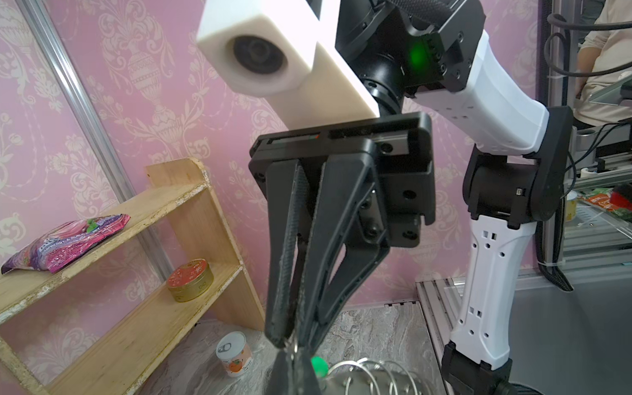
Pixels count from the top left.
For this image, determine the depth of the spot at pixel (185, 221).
Maybe 27.0 inches.
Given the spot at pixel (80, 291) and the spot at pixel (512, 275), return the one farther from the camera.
I think the spot at pixel (80, 291).
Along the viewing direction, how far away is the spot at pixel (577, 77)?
Looks like 19.3 inches.
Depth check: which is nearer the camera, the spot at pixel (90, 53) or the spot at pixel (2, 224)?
The spot at pixel (2, 224).
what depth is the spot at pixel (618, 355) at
20.7 inches from the camera.
